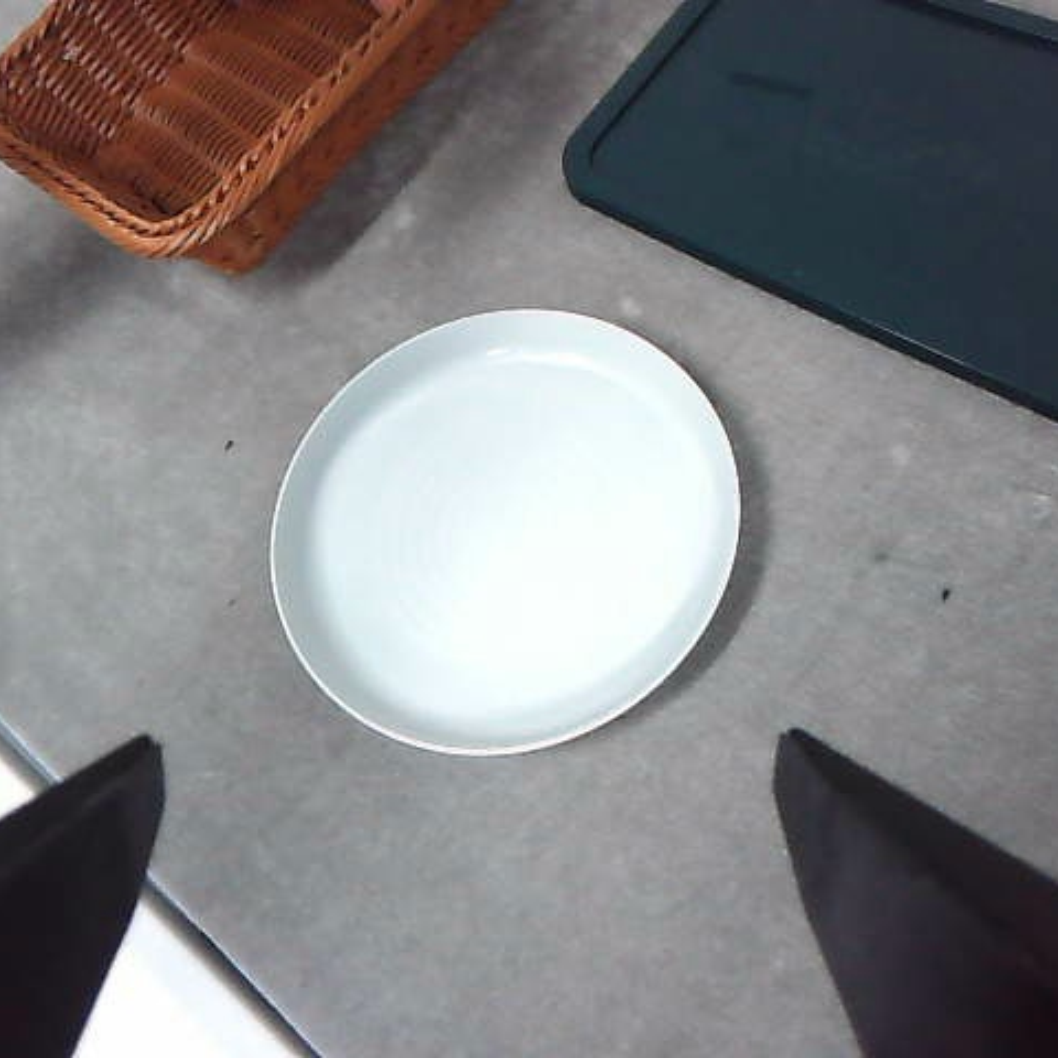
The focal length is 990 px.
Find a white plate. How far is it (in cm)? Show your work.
Pixel: (508, 508)
Edges: (336, 702), (674, 363)
Apparent size = √((674 − 336)² + (702 − 363)²) = 479 px
Physical size ≈ 18.5 cm
Distance = focal length × physical size ÷ apparent size = 990 × 18.5 ÷ 479 = 38.2 cm
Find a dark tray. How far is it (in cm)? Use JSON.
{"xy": [929, 170], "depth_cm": 40.6}
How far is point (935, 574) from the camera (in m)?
0.348
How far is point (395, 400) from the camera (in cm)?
43.1
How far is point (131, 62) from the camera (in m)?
0.539
